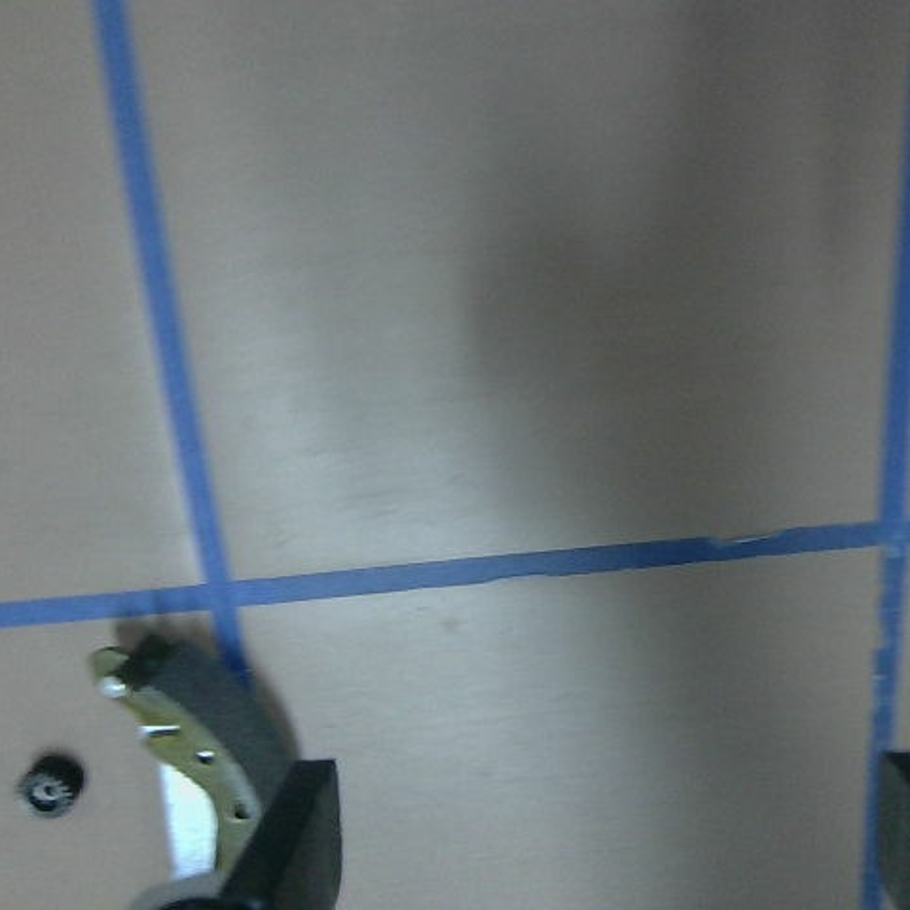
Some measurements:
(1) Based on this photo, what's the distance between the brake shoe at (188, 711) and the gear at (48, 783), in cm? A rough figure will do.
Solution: Close to 8 cm.
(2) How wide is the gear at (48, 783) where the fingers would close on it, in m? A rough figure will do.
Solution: About 0.02 m.
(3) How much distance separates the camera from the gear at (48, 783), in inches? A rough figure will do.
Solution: 13 in or so.
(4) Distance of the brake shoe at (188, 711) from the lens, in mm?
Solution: The camera is 291 mm from the brake shoe at (188, 711).
